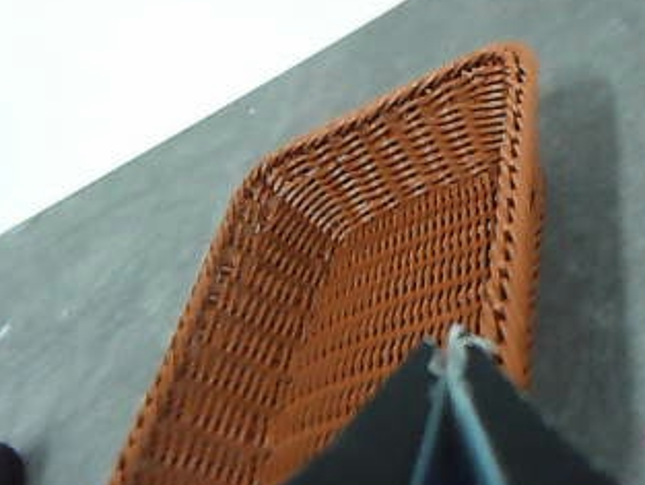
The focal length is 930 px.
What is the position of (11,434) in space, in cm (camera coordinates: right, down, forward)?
(-19.8, 12.3, 64.9)

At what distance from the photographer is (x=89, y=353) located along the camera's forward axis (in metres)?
0.660

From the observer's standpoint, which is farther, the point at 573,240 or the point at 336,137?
the point at 336,137

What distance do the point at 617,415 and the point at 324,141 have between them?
22.0cm

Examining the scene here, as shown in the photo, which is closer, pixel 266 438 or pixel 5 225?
pixel 266 438

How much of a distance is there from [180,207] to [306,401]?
13.14 inches

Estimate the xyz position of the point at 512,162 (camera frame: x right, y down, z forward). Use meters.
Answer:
(0.078, -0.033, 0.379)

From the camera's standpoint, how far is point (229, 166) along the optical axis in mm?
741

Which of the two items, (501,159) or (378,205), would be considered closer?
(501,159)

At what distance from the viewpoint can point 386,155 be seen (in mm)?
490

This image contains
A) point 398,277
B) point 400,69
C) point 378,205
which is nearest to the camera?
point 398,277

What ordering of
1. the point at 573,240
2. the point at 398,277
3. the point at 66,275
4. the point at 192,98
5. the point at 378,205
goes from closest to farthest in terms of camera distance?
the point at 573,240 < the point at 398,277 < the point at 378,205 < the point at 66,275 < the point at 192,98

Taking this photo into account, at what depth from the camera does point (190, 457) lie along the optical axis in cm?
39.6

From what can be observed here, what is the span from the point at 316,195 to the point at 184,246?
0.658 feet

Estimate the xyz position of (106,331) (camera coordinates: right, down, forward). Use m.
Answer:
(-0.145, 0.059, 0.668)

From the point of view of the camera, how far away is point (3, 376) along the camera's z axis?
717mm

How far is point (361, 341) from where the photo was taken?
44.5 cm

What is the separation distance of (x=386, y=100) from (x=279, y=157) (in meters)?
0.069

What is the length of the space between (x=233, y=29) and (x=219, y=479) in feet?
1.600

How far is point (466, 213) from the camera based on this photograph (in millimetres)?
467

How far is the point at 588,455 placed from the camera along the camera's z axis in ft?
1.120

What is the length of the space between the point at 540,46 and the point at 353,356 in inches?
9.82

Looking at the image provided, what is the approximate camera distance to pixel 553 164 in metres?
0.475
